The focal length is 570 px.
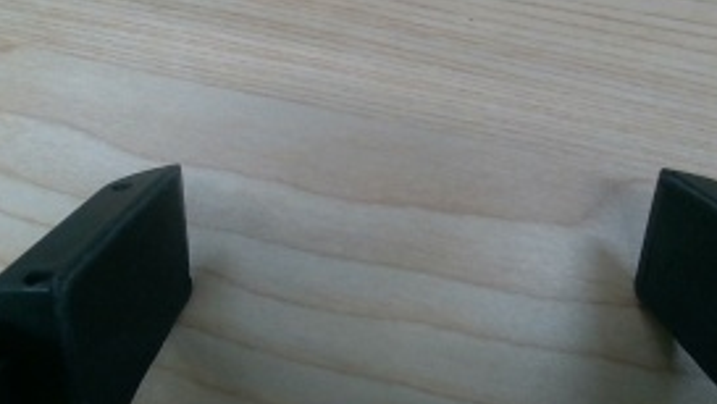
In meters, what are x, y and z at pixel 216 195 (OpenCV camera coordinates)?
(-0.027, -0.001, 0.109)

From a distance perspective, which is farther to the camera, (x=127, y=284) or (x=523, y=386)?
(x=523, y=386)

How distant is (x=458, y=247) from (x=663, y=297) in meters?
0.03

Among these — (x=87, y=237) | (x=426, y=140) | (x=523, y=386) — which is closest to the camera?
(x=87, y=237)

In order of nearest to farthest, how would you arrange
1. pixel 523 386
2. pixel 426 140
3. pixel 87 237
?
pixel 87 237 < pixel 523 386 < pixel 426 140

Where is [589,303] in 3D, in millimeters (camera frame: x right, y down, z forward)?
(40, 18, 100)

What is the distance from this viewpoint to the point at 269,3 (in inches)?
5.14

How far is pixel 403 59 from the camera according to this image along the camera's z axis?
12.4 centimetres

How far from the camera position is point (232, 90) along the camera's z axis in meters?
0.12

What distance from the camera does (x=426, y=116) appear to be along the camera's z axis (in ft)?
0.38

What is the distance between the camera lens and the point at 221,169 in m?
0.11

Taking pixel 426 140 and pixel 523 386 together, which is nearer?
pixel 523 386

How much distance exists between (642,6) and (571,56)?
0.96 inches

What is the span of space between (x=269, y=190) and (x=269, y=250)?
0.49 inches

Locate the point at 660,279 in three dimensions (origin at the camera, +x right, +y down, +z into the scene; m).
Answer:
(0.047, 0.012, 0.089)

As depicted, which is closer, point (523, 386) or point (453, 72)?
point (523, 386)

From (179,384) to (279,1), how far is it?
86 millimetres

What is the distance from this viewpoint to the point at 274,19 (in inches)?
5.05

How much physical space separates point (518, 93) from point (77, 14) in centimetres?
10.1

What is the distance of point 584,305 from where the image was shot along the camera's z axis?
0.10 meters

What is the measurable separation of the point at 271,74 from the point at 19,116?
0.174 feet

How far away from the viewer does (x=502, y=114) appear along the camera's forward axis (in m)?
0.12

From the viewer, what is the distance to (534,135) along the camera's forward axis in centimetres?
11.5
